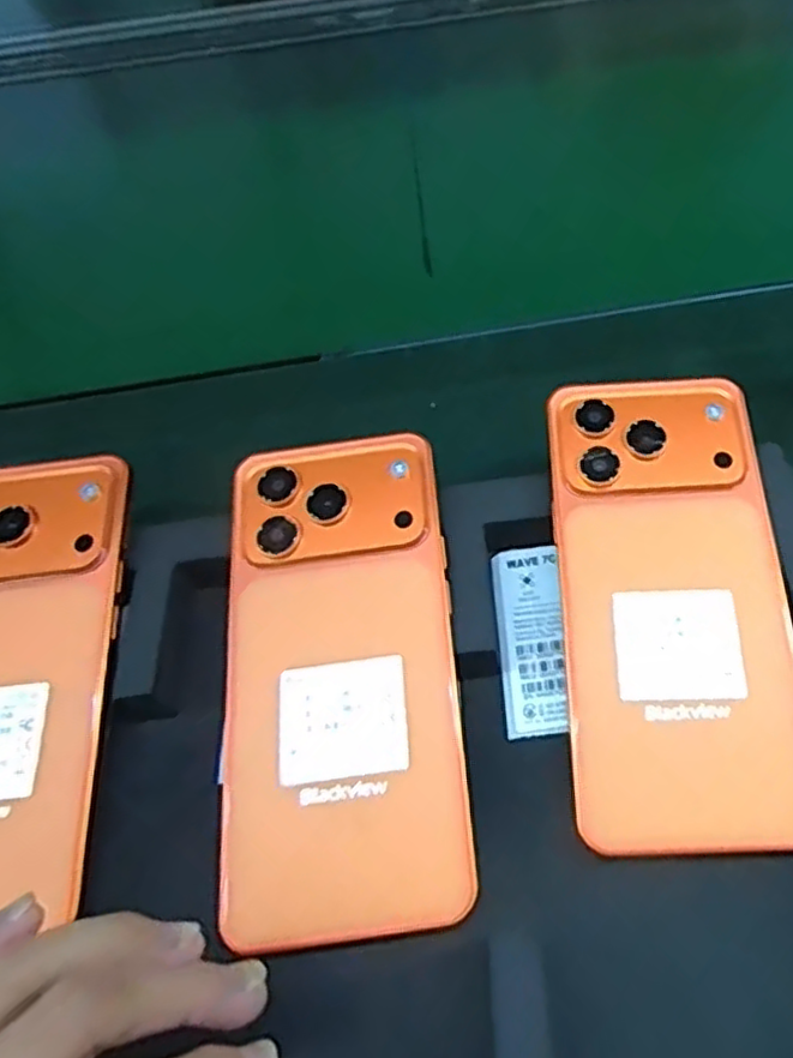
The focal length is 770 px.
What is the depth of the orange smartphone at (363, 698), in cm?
25.9
